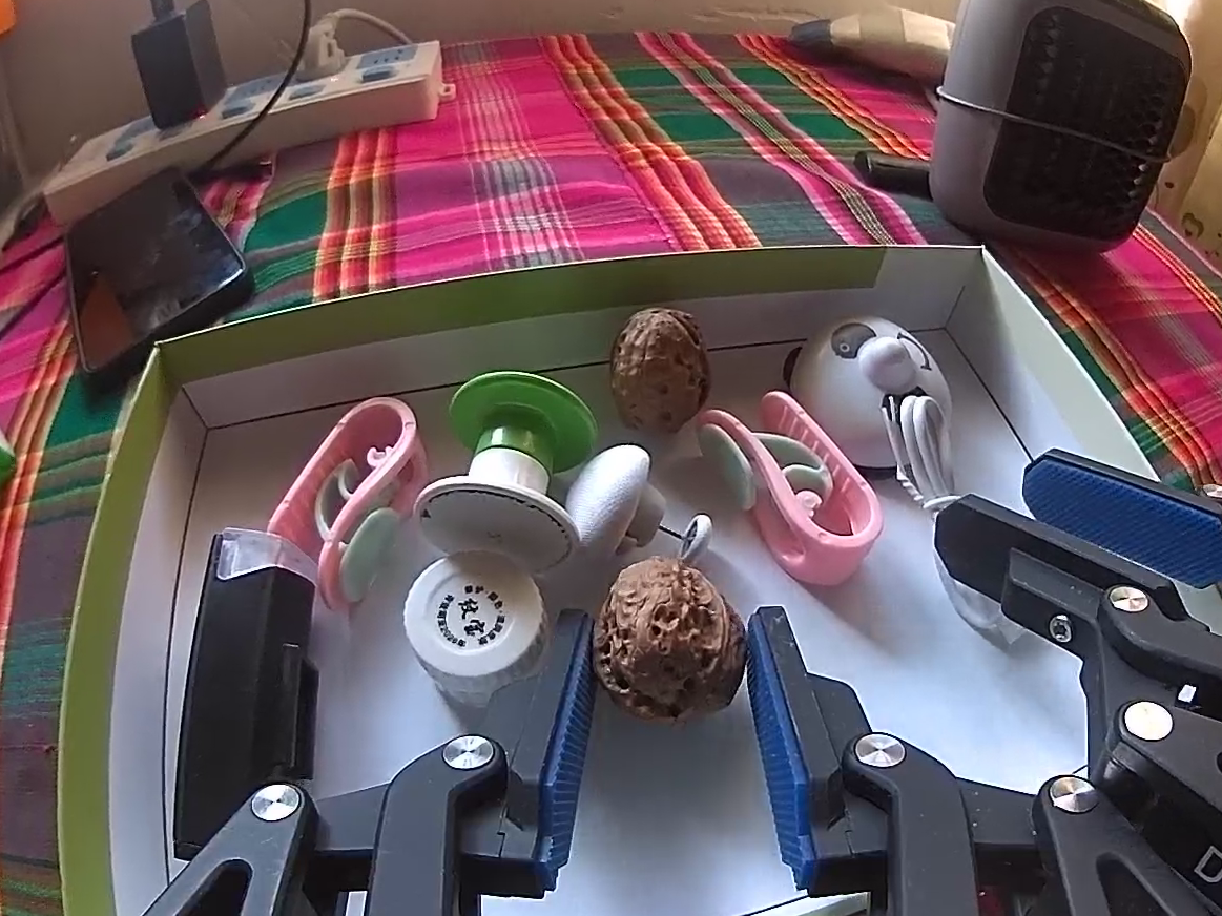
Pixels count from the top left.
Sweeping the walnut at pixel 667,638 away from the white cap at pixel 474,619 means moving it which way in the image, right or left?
Right.
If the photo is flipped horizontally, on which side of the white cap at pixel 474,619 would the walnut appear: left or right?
Left.
